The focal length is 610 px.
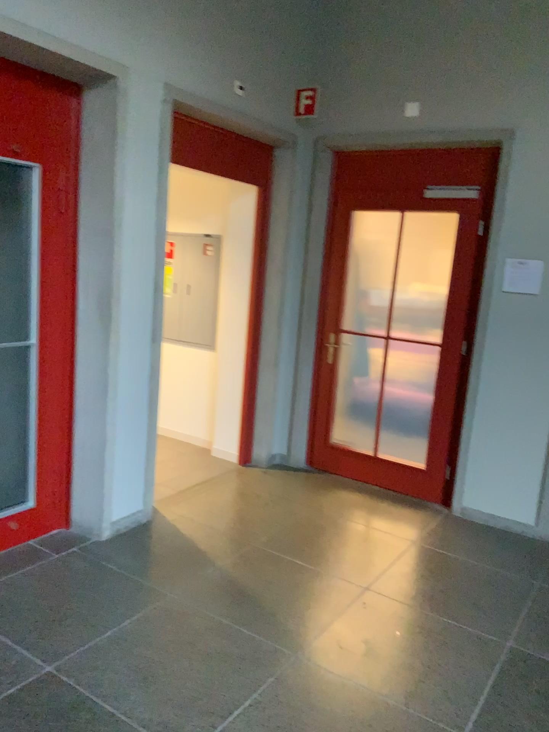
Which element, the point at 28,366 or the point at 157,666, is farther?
the point at 28,366

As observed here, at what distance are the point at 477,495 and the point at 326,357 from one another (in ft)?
4.73

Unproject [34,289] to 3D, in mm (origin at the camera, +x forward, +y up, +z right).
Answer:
(3182, 361, -1249)

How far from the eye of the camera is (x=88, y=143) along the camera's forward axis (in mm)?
3027

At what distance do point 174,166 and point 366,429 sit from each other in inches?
89.3

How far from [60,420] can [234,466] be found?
5.47 feet

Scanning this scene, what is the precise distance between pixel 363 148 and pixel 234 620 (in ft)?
10.3

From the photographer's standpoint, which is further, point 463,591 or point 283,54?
point 283,54

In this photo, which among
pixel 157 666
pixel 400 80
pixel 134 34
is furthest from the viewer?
pixel 400 80

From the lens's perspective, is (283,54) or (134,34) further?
(283,54)

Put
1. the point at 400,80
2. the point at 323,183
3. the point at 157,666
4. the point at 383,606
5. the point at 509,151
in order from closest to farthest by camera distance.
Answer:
the point at 157,666, the point at 383,606, the point at 509,151, the point at 400,80, the point at 323,183

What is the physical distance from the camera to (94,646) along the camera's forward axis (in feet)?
7.95

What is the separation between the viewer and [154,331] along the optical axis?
350 cm

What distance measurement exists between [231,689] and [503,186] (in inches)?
123

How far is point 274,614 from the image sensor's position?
2732 millimetres

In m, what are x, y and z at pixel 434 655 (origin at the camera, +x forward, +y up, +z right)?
(2.54, -1.24, 0.67)

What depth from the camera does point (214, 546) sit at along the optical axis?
10.9ft

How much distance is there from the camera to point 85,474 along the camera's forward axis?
330 cm

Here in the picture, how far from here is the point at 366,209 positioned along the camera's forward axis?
4301 millimetres

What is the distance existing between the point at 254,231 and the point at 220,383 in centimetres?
117

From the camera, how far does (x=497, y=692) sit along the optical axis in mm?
2346

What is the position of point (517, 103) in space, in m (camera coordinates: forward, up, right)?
(3.65, 1.53, 1.46)

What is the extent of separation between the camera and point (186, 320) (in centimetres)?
495
